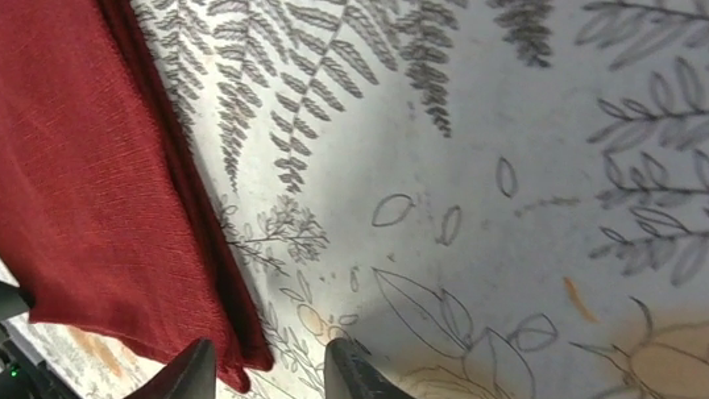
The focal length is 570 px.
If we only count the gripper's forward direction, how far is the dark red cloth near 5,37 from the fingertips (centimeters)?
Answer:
The dark red cloth near 5,37: 10 centimeters.
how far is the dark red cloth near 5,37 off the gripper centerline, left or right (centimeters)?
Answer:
Should be 9 centimeters left.
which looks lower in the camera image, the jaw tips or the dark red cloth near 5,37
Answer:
In the camera image, the jaw tips appear lower than the dark red cloth near 5,37.
